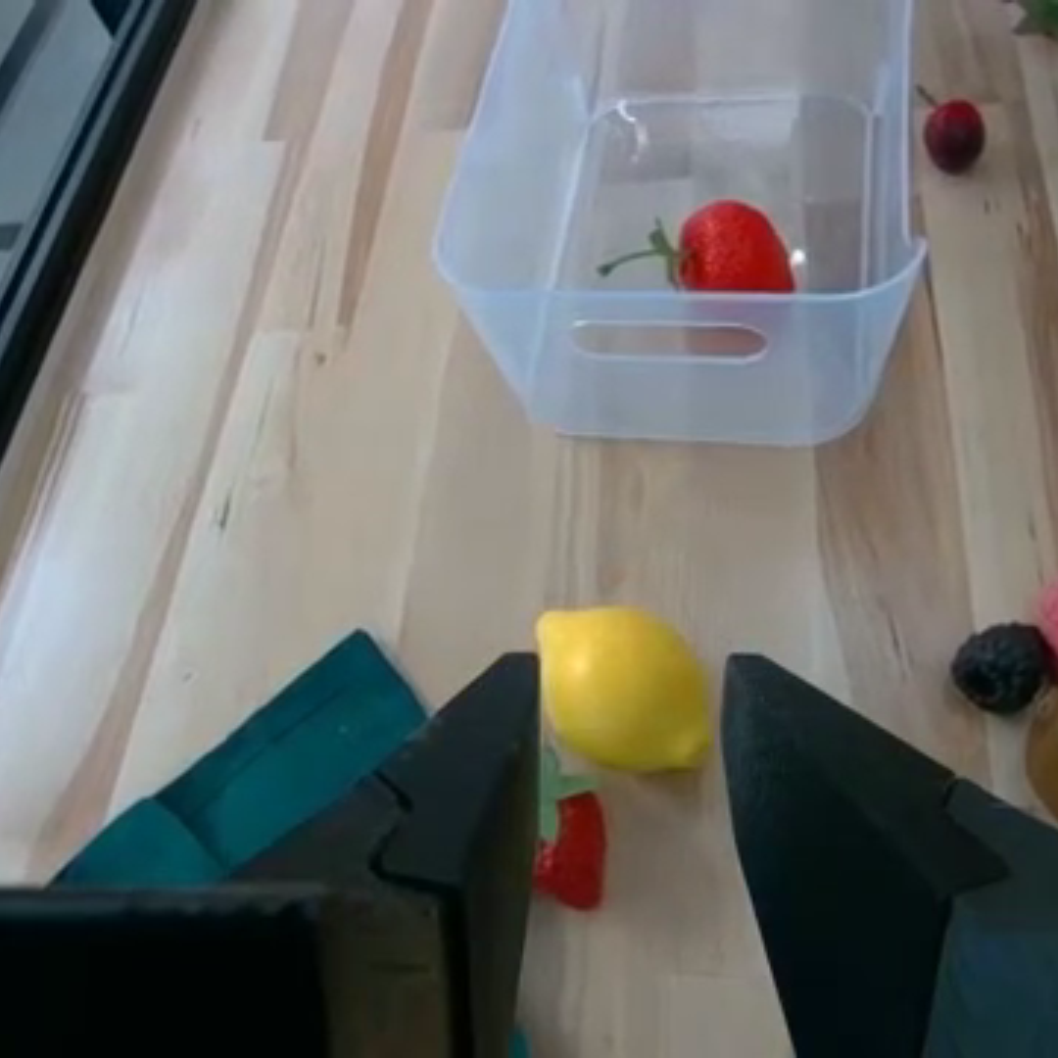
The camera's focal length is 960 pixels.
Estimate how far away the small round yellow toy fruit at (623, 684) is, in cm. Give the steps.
Actual span ≈ 4.5 cm
Endpoints: (616, 606), (631, 767)
Apparent span = √((631 - 616)² + (767 - 606)²) = 162 px
Depth = focal length · actual span / apparent span = 960 · 4.5 / 162 = 26.7 cm
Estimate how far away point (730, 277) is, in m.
0.336
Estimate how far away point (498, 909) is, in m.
0.073
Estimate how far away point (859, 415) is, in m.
0.311
